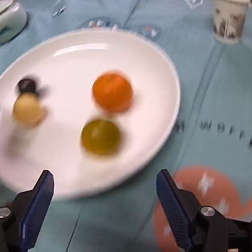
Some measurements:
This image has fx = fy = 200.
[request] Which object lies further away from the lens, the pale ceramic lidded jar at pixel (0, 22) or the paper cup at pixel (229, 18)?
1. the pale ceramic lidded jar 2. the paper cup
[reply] 1
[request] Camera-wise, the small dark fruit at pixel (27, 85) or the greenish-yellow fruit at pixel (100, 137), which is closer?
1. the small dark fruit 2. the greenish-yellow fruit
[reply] 2
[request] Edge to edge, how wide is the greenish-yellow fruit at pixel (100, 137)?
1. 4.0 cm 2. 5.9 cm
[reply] 1
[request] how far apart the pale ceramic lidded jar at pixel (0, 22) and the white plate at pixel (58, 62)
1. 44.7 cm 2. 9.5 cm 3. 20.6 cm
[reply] 3
